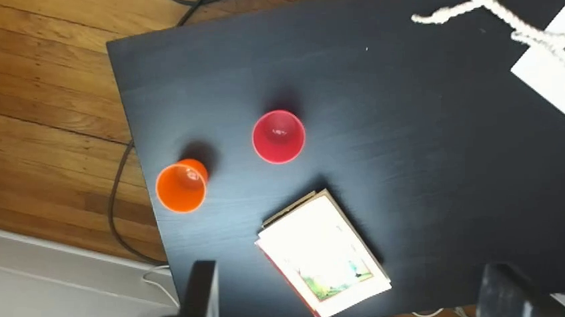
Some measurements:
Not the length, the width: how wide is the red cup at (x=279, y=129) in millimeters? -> Approx. 82 mm
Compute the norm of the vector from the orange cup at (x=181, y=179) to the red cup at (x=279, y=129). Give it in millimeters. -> Approx. 183 mm
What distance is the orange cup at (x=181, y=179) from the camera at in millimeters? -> Approx. 818 mm
